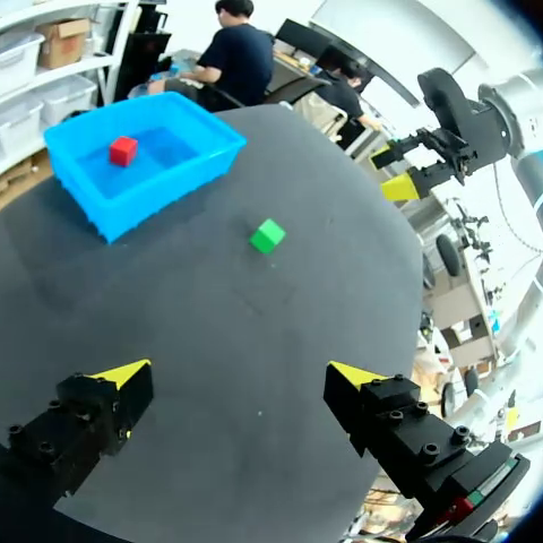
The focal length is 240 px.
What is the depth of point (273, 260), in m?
0.321
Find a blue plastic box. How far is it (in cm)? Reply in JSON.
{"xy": [189, 147], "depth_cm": 34.6}
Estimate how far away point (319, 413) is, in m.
0.254
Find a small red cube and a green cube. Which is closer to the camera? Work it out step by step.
Small red cube: pixel (123, 147), depth ≈ 25.6 cm
Green cube: pixel (269, 234), depth ≈ 29.8 cm
Depths: 25.6 < 29.8
Closer: small red cube
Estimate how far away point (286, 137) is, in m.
0.519
